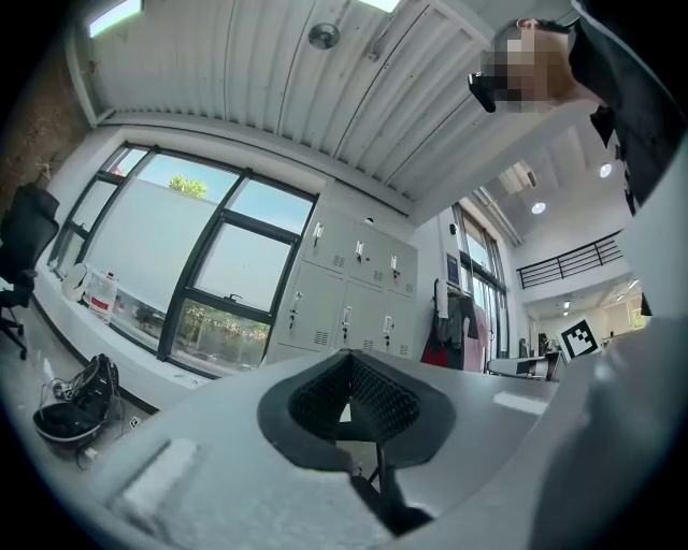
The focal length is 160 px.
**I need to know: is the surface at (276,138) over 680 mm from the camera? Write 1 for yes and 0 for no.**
1

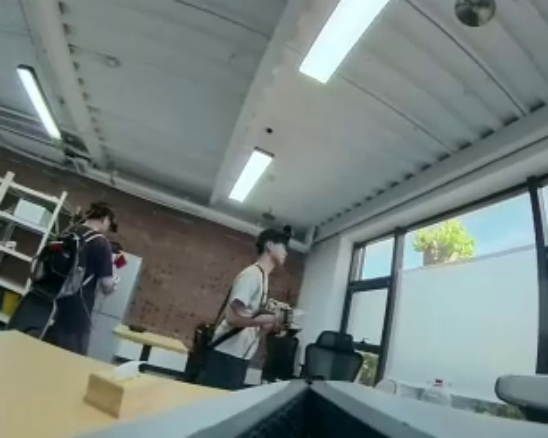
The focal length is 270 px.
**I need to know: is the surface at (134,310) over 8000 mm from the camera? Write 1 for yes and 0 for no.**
0

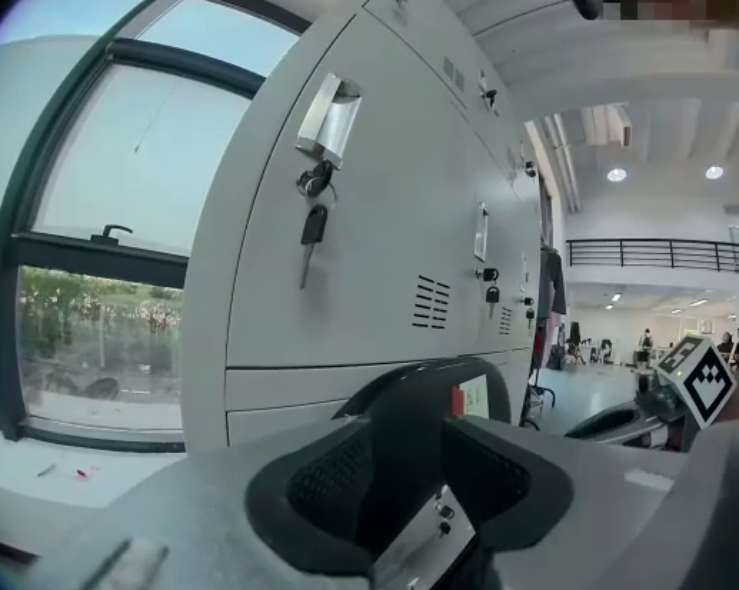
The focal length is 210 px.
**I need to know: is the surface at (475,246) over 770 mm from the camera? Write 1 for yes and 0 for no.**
0

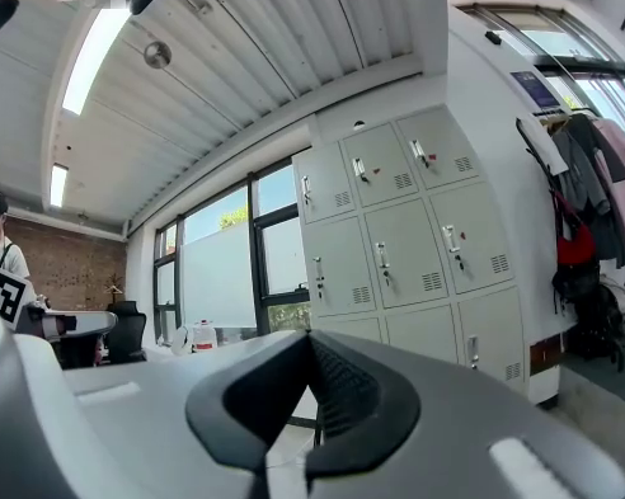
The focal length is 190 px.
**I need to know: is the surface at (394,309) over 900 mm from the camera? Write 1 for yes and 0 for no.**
0

